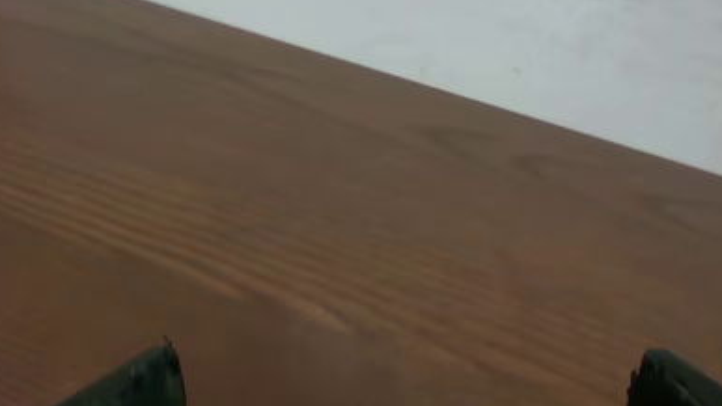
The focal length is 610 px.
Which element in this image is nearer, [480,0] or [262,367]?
[262,367]

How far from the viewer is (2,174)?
0.373m

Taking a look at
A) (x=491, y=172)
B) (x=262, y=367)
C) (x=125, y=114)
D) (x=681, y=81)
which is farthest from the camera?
(x=681, y=81)

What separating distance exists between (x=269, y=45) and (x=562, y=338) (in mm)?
399

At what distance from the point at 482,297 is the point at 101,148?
266mm

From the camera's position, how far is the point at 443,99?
57.9cm

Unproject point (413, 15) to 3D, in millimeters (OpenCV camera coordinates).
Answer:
(50, -178, 564)

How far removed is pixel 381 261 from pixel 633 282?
17.9 cm

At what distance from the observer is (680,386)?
0.078 m

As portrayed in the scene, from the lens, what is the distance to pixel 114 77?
1.611 feet

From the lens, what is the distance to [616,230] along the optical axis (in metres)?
0.457

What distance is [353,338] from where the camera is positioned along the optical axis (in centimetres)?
32.2

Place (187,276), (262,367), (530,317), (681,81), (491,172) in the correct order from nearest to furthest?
(262,367) < (187,276) < (530,317) < (491,172) < (681,81)

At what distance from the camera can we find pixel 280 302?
0.332 metres

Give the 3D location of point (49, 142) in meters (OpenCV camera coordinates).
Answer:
(-0.200, -0.040, 0.405)

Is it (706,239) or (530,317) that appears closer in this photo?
(530,317)

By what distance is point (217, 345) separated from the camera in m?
0.302

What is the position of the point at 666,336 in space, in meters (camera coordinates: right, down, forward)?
(0.192, 0.084, 0.369)

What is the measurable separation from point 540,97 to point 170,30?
0.360 m

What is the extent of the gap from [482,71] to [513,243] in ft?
0.731

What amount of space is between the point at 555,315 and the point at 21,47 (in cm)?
45.6

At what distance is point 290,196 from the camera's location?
409mm

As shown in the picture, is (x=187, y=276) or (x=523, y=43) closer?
(x=187, y=276)
